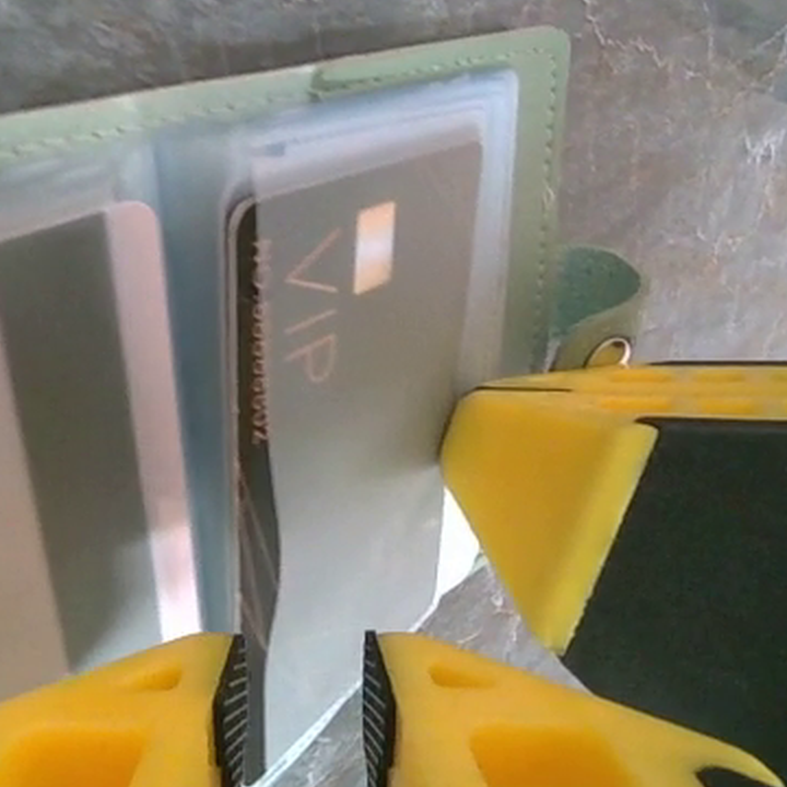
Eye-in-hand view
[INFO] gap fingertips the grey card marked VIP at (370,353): 45 mm
